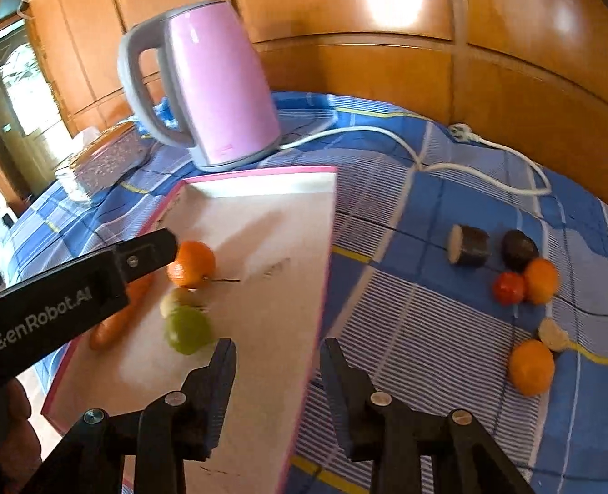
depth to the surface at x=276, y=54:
42 centimeters.
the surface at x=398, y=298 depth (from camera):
20 centimeters.
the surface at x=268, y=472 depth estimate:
11 centimeters.
